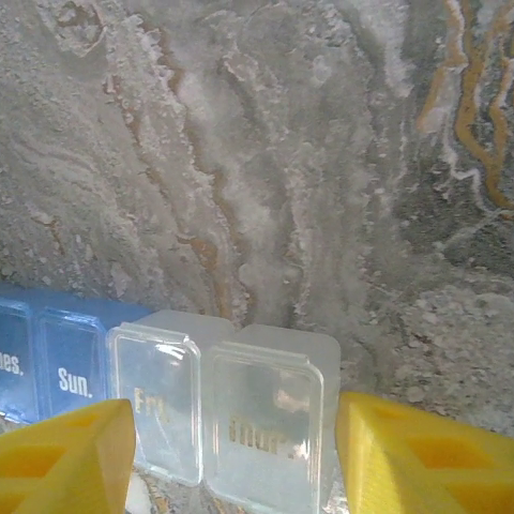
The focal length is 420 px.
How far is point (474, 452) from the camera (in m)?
0.067
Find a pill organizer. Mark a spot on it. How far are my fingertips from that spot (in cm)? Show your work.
Where the fingertips would meet: pixel (234, 415), depth ≈ 9.3 cm
Pill organizer: pixel (269, 377), depth ≈ 9.1 cm
Forward = object depth - fingertip depth = 9.1 - 9.3 = -0.2 cm
Right of the fingertips ≈ 0.8 cm
Down from the fingertips ≈ -0.9 cm
Total distance = √(forward² + right² + down²) = √((-0.2)² + 0.8² + (-0.9)²) = 1.2 cm
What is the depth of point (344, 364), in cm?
10.6
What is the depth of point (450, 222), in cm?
9.3
